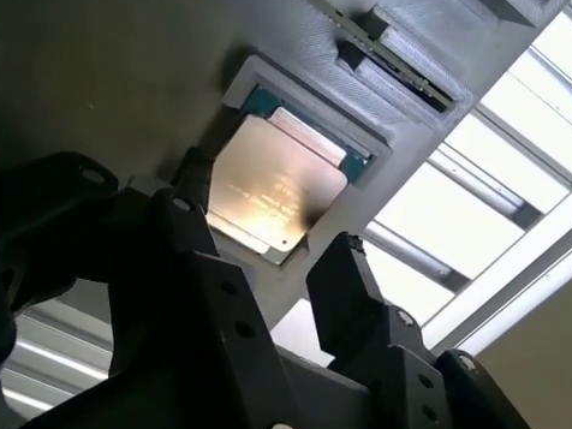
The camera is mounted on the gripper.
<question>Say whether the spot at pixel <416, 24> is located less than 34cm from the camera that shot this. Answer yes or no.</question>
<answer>yes</answer>
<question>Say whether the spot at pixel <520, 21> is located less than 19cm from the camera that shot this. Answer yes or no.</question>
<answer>yes</answer>
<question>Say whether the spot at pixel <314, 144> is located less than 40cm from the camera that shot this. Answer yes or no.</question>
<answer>yes</answer>
